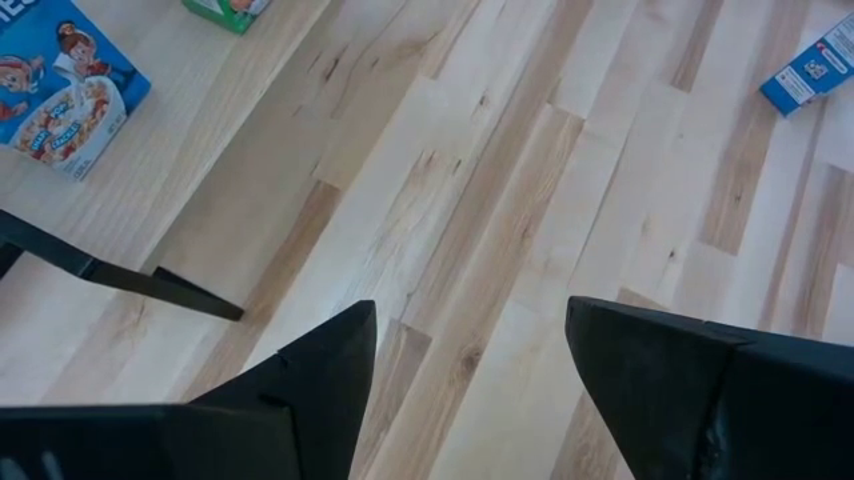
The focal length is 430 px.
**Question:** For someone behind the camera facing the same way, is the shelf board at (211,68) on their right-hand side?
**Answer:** no

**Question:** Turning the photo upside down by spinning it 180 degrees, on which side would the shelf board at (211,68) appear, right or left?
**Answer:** right

